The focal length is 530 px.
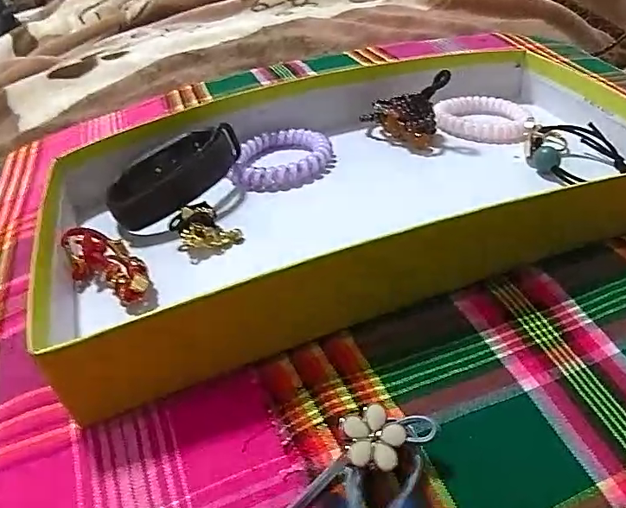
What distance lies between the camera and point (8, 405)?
16.2 cm

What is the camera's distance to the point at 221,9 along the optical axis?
90.3 centimetres

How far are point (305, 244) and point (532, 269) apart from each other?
86 mm

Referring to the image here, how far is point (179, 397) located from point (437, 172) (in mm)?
153

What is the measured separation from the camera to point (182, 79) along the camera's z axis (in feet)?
1.952

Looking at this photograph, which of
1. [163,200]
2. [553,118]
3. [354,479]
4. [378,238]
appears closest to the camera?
[354,479]

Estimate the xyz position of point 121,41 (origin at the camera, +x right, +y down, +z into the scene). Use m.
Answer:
(-0.338, -0.385, 0.845)

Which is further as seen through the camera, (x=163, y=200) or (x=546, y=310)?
(x=163, y=200)

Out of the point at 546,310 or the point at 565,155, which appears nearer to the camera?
the point at 546,310

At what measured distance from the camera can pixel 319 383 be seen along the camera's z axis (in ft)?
0.503

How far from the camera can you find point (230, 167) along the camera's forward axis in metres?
0.239

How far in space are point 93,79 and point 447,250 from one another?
64.1 cm

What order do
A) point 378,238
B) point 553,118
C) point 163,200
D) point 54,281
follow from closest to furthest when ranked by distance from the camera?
point 378,238 < point 54,281 < point 163,200 < point 553,118

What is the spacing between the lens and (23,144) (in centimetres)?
51.7

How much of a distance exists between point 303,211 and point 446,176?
0.221 feet

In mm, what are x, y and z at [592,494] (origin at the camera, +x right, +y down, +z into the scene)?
(72, 60, 112)

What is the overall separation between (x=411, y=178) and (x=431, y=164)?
0.016m

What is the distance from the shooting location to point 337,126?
28.6 centimetres

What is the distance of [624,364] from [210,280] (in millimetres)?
148

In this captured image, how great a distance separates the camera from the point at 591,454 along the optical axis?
12.2 cm

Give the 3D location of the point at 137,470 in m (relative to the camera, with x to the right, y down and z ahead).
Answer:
(-0.052, 0.058, 0.136)

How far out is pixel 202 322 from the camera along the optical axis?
5.71 inches

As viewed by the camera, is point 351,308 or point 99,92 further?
point 99,92
